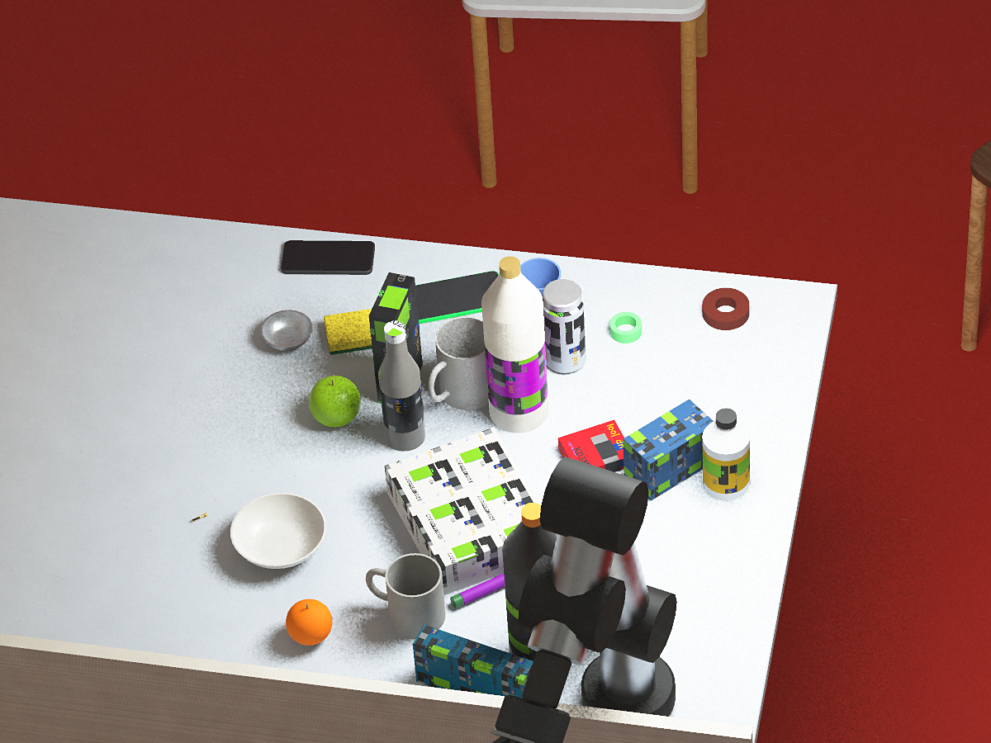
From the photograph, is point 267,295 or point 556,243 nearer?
point 267,295

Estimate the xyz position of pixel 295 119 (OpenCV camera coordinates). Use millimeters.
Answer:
(-387, -487, 7054)

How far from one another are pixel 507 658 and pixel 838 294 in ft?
6.132

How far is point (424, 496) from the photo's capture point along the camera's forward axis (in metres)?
5.218

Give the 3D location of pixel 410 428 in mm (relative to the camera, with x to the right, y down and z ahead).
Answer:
(-124, 83, 5328)

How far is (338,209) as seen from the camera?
687.9cm

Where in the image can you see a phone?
(328, 257)

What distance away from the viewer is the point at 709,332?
5496 millimetres

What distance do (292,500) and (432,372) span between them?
0.927 ft

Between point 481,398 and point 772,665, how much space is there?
95.4cm

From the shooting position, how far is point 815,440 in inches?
252.98

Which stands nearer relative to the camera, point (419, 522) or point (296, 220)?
point (419, 522)

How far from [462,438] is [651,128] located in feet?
5.979

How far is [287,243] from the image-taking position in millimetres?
5657

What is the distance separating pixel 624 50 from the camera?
23.432ft

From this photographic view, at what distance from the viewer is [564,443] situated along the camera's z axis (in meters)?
5.323

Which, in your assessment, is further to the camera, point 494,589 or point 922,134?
point 922,134

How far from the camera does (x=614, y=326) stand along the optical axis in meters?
5.487

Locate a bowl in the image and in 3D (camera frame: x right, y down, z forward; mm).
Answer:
[278,530], at (-313, 229, 5264)
